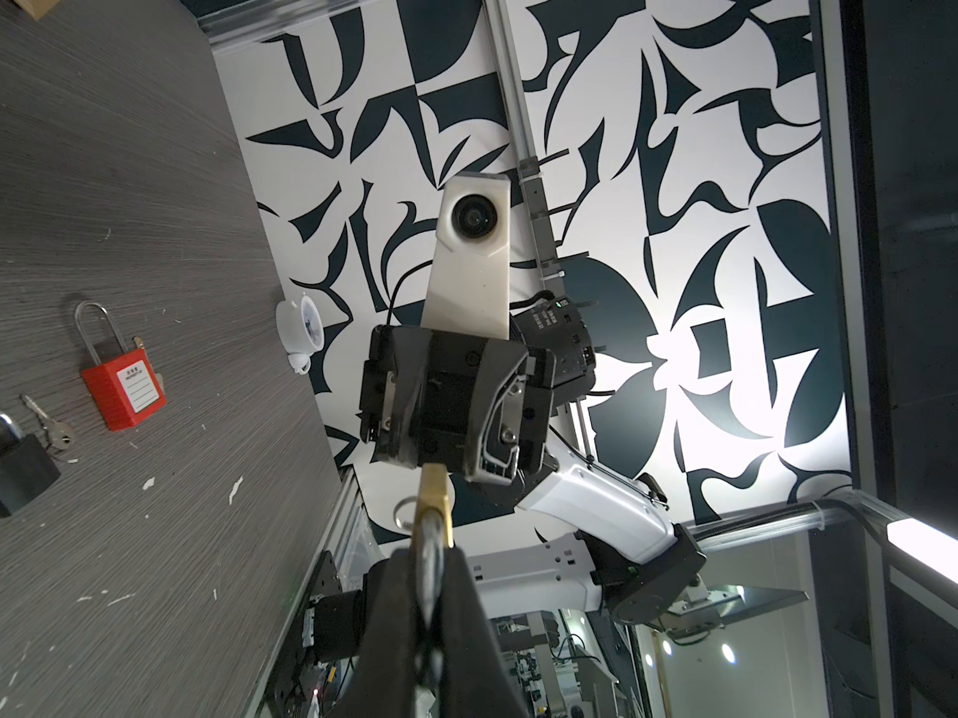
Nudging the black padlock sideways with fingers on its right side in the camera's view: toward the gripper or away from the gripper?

Away from the gripper.

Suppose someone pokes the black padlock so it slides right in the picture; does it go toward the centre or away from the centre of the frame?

Toward the centre.

